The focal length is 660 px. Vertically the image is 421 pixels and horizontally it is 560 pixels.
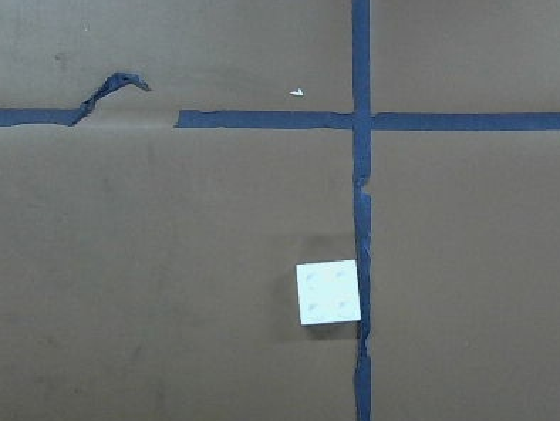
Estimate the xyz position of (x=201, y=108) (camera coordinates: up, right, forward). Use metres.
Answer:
(0.058, -0.045, 0.374)

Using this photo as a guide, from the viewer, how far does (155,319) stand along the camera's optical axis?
1.189ft

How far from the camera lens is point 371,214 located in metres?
0.370

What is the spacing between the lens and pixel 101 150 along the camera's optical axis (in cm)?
37.1

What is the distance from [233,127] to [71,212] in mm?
103

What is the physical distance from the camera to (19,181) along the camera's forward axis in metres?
0.368

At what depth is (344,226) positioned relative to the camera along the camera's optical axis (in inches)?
14.52

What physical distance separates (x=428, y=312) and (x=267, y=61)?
6.60 inches

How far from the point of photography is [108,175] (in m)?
0.370

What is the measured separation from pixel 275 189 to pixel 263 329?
0.078m

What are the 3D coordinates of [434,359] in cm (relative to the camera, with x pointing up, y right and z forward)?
(-8.2, 8.5, 36.2)

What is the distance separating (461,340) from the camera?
0.364 meters

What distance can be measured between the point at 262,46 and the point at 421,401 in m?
0.218

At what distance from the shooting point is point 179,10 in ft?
1.243

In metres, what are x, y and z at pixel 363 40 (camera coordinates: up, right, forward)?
(0.097, 0.047, 0.379)

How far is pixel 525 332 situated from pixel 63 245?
0.262 m

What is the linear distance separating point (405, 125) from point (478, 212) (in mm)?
64

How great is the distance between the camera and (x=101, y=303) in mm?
363
